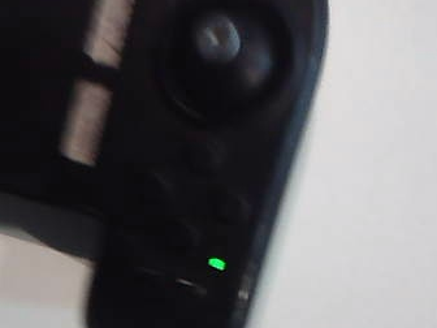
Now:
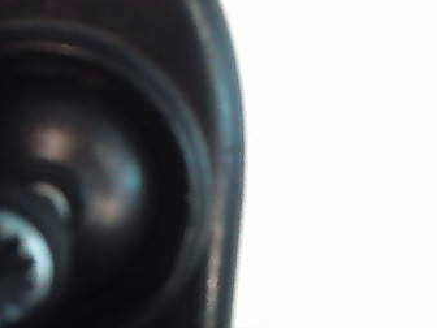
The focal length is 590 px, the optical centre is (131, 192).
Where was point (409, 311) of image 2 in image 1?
[431, 180]
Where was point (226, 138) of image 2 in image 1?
[315, 13]
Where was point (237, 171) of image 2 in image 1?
[318, 32]
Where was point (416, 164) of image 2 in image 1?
out of view
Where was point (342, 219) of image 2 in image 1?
[389, 112]
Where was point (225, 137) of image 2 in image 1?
[314, 12]
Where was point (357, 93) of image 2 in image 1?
[404, 30]
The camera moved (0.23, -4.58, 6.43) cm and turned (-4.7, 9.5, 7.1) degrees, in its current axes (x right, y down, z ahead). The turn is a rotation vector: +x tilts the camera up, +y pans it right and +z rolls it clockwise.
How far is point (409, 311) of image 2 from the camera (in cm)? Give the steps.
In image 1: (431, 180)
Lens distortion: small
Corrected for the turn = (431, 180) rotated by (4.7, -9.5, -7.1) degrees = (312, 105)
Parallax in y = 105 − 311 = -206 px
Pixels from centre = 105 − 192 = -87 px
Depth = (focal length × move down − pixels from centre × move ahead) / parallax = (590 × (-4.58) − (-87) × 6.43) / (-206) = (-2702.2 − (-559.41)) / (-206) = -2142.79 / (-206) = 10.4 cm
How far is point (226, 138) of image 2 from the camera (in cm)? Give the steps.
In image 1: (315, 13)
Lens distortion: small
Corrected for the turn = (315, 13) rotated by (4.7, -9.5, -7.1) degrees = (190, -50)
Parallax in y = -50 − 138 = -188 px
Pixels from centre = -50 − 192 = -242 px
Depth = (focal length × move down − pixels from centre × move ahead) / parallax = (590 × (-4.58) − (-242) × 6.43) / (-188) = (-2702.2 − (-1556.06)) / (-188) = -1146.14 / (-188) = 6.1 cm
